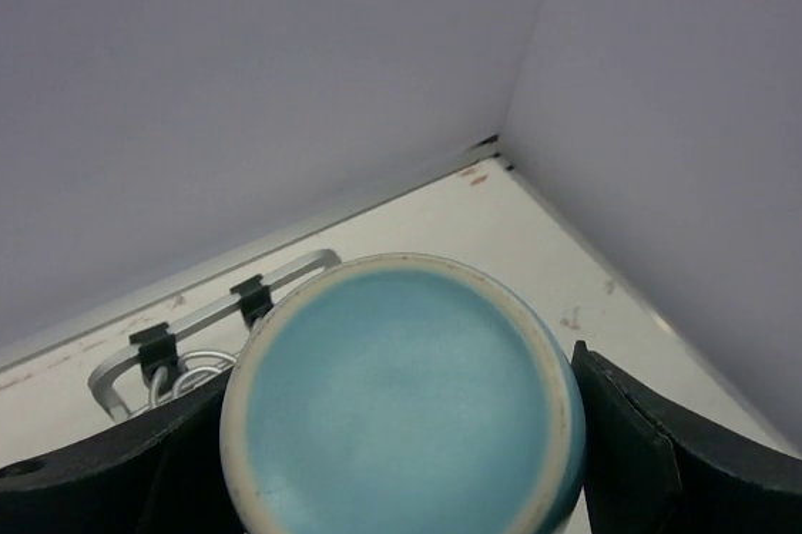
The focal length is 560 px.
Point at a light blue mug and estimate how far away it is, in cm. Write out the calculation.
Pixel: (403, 423)
Edges: (238, 363), (569, 513)
Size in the image = √((569 − 238)² + (513 − 363)²) = 363 px
True size ≈ 6.7 cm
Distance from the camera = focal length × true size ÷ size in the image = 560 × 6.7 ÷ 363 = 10.3 cm
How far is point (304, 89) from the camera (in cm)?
53.6
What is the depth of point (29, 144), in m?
0.408
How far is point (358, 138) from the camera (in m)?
0.639
